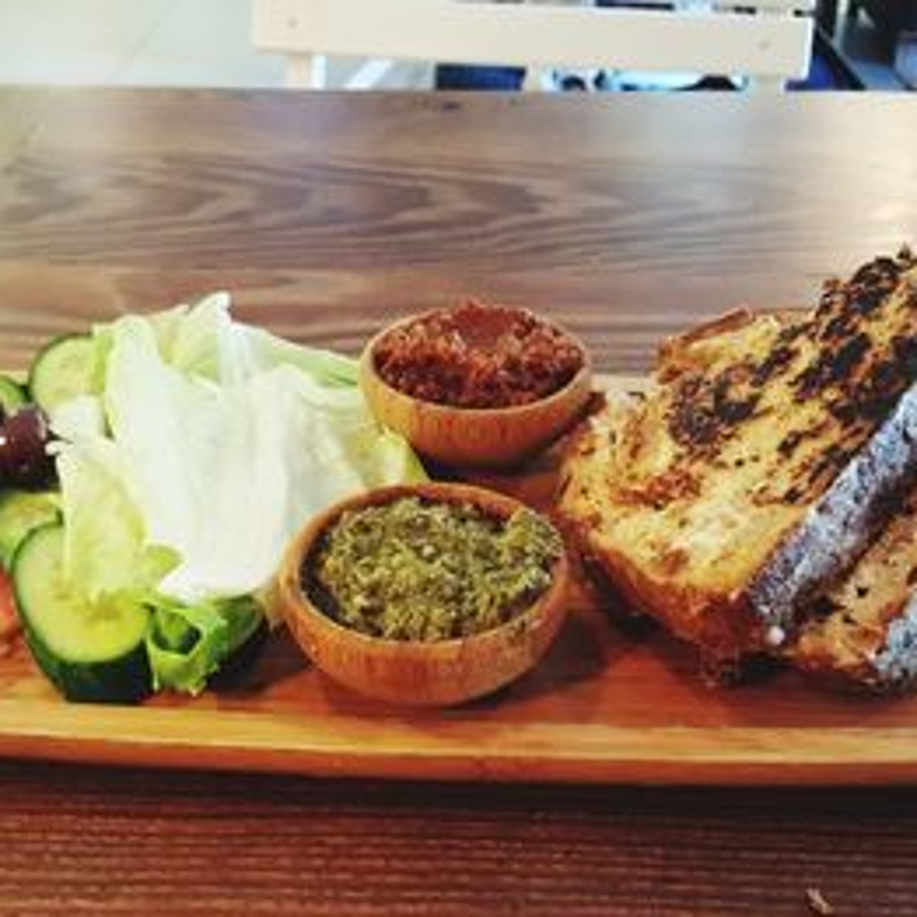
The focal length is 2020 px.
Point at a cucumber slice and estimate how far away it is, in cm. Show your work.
Pixel: (78, 628)
Edge pixels: (22, 544), (134, 701)
Apparent span = sqrt((134 - 22)**2 + (701 - 544)**2) = 193 px
True span ~ 4.2 cm
Depth = focal length * true span / apparent span = 2020 * 4.2 / 193 = 44.0 cm
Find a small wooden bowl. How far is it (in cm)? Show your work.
Pixel: (418, 656)
Edge pixels: (281, 603), (551, 638)
Apparent span = sqrt((551 - 281)**2 + (638 - 603)**2) = 272 px
True span ~ 5.7 cm
Depth = focal length * true span / apparent span = 2020 * 5.7 / 272 = 42.3 cm
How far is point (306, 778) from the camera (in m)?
0.434
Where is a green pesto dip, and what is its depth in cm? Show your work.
Pixel: (432, 568)
Edge pixels: (306, 579), (558, 558)
Apparent span = sqrt((558 - 306)**2 + (579 - 558)**2) = 253 px
True span ~ 5.5 cm
Depth = focal length * true span / apparent span = 2020 * 5.5 / 253 = 43.9 cm
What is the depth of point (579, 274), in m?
0.643
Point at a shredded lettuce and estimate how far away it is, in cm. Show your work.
Pixel: (208, 474)
Edge pixels: (155, 680), (278, 341)
Apparent span = sqrt((278 - 155)**2 + (680 - 341)**2) = 361 px
True span ~ 8.9 cm
Depth = focal length * true span / apparent span = 2020 * 8.9 / 361 = 49.8 cm
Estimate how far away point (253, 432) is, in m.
0.510
